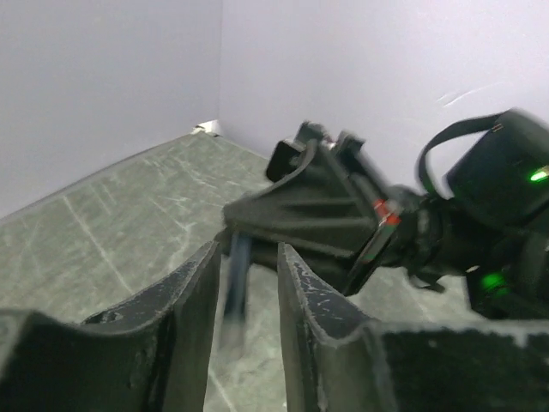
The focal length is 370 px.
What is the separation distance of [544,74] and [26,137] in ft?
2.355

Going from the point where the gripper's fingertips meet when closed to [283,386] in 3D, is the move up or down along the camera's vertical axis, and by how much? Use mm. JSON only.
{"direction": "down", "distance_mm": 170}

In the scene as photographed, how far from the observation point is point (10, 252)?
473 mm

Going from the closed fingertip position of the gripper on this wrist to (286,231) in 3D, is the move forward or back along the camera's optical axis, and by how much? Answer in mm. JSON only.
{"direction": "forward", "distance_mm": 37}

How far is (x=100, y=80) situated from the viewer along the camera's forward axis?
1.896 ft

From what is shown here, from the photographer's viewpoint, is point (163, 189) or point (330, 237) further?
point (163, 189)

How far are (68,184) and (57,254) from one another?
17.1cm

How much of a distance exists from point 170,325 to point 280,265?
56mm

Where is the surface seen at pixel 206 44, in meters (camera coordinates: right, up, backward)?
(-0.136, 0.320, -0.730)

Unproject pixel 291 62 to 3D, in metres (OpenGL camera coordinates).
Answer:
(0.031, 0.267, -0.689)

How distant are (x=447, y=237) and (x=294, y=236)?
0.399 feet

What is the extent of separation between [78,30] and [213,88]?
32.8 centimetres

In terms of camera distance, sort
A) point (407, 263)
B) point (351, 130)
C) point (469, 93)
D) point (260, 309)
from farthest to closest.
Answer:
point (351, 130) → point (469, 93) → point (260, 309) → point (407, 263)

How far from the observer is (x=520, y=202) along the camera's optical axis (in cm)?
21.6

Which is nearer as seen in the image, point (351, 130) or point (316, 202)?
point (316, 202)

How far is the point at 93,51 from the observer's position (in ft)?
1.791

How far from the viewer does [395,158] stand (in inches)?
26.09

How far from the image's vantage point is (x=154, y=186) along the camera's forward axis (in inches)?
24.73

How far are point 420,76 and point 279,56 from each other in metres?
0.261

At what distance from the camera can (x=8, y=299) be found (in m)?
0.418

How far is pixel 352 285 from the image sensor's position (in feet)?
0.723

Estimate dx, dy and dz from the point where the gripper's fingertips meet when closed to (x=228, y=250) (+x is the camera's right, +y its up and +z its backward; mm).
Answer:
(-13, -4, -38)

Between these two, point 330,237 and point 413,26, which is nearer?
point 330,237

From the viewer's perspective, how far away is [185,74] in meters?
0.723

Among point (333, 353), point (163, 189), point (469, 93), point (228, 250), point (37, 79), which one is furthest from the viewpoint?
point (163, 189)

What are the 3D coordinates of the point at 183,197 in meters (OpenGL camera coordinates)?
(-0.152, 0.013, -0.613)

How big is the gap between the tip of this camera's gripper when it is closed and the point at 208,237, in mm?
408
